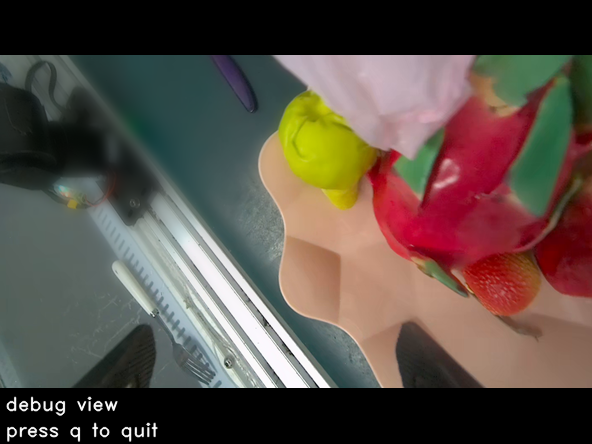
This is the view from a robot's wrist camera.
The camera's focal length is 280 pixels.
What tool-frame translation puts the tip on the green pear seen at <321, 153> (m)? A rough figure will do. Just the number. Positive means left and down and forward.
(-0.03, -0.02, +0.09)

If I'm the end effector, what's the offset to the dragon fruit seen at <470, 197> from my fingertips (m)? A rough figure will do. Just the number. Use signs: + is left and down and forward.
(-0.10, -0.02, +0.06)

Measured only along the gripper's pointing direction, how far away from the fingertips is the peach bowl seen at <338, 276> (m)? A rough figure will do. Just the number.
0.11

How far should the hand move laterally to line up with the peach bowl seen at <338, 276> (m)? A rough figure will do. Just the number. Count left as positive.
-0.06

